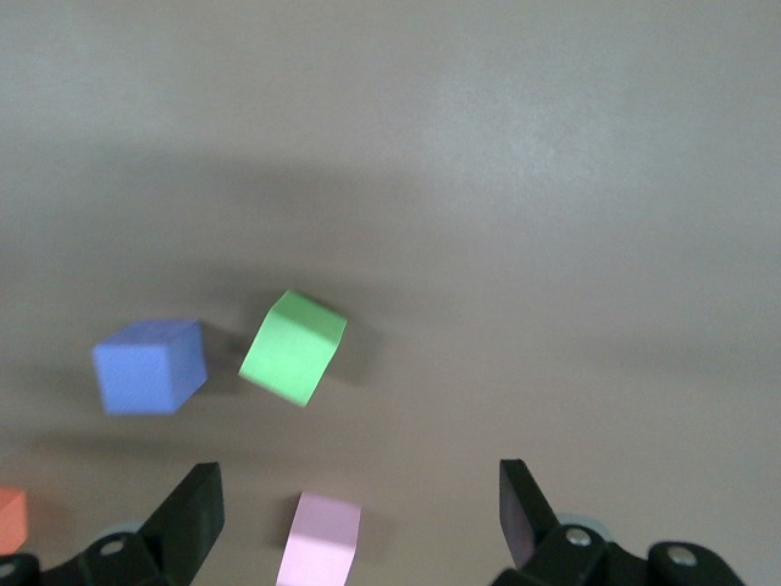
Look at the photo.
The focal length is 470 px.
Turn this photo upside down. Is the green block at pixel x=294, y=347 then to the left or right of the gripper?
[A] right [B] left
[A] right

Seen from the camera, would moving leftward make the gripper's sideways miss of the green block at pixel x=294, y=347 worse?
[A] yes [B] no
[B] no

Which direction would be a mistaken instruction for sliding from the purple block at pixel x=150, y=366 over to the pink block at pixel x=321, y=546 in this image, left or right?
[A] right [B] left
[B] left

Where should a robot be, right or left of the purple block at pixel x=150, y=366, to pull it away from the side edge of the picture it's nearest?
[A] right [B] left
[A] right

